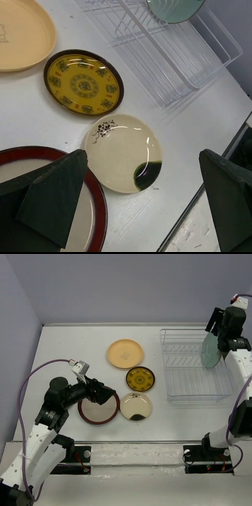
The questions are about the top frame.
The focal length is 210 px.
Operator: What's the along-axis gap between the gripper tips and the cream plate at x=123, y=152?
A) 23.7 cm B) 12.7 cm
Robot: B
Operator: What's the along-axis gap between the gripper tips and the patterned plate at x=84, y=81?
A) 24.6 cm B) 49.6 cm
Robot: A
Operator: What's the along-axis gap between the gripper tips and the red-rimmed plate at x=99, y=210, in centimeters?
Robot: 1.8 cm
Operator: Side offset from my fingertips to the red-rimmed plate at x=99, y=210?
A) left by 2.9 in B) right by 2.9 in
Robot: A
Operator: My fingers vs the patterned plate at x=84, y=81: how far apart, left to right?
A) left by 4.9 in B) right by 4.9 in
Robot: A
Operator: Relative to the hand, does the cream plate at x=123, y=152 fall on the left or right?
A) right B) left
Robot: B
